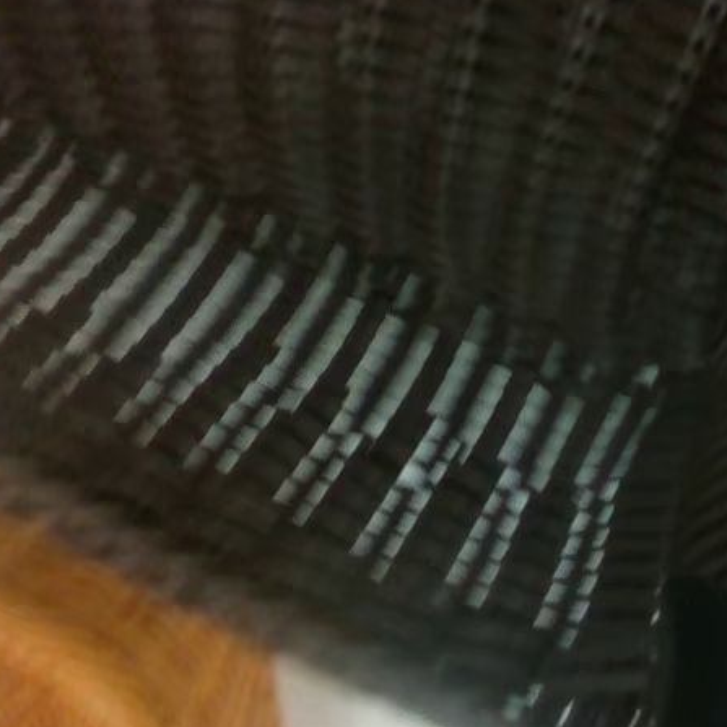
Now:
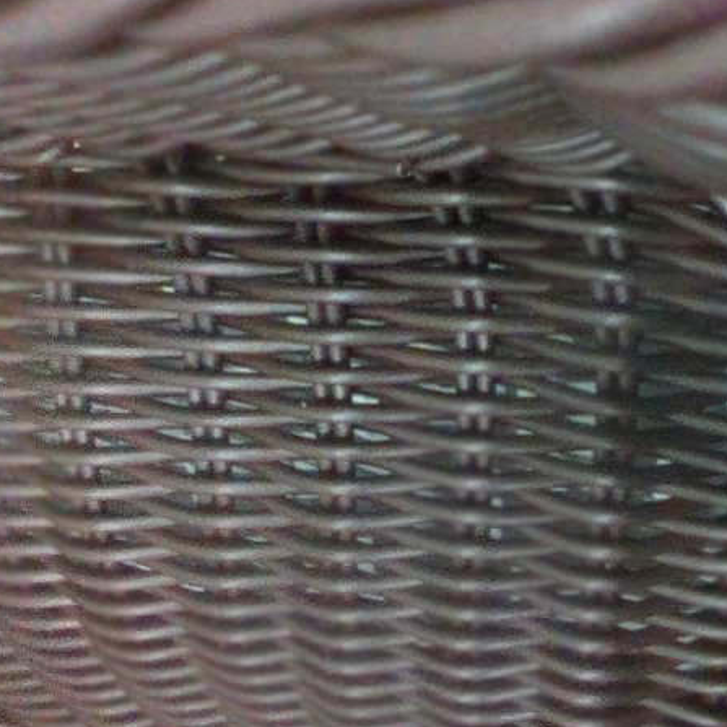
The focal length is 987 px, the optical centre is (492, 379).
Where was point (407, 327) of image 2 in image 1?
out of view
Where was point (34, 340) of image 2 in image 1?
out of view
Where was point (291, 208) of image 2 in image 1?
out of view
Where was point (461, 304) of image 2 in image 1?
out of view
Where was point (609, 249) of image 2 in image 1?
out of view
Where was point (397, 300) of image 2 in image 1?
out of view
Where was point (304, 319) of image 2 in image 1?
out of view
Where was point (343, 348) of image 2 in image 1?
out of view
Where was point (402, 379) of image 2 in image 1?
out of view
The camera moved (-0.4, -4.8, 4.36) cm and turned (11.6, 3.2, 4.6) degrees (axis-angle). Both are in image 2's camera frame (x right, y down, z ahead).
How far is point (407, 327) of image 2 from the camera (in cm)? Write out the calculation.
In image 1: out of view, so can't triangulate
Estimated depth ≈ 16.1 cm
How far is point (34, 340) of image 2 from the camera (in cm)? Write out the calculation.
In image 1: out of view, so can't triangulate
Estimated depth ≈ 17.8 cm
